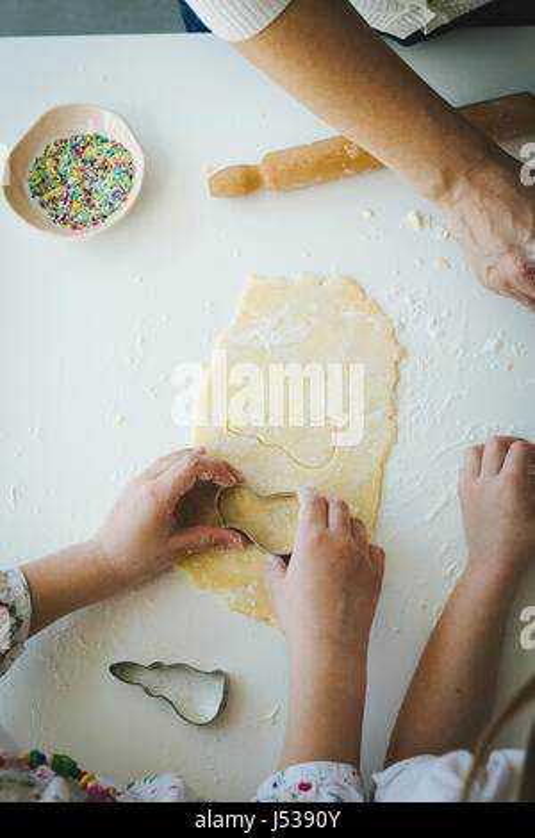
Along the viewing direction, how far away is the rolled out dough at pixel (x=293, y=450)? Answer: around 789 mm
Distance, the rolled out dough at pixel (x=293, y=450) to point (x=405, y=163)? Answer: around 216 mm
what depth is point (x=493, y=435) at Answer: around 785 mm
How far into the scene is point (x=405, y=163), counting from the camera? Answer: around 764 mm
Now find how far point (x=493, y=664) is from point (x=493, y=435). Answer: around 160 mm
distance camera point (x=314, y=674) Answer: around 726 mm
